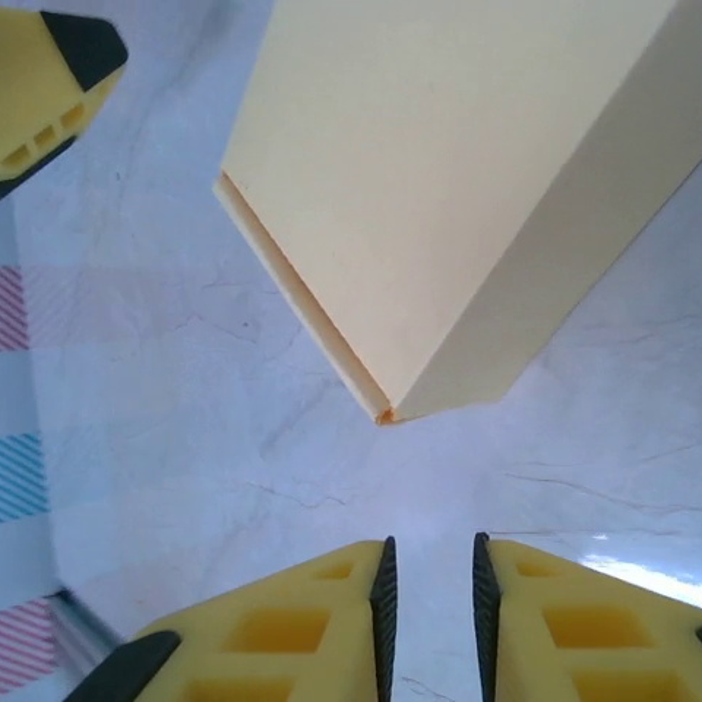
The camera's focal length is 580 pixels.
Question: How far am I from the box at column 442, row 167, measured at the fingertips? Answer in a sentence.
Answer: The Euclidean distance from the gripper fingertips to the box is 7.5cm.

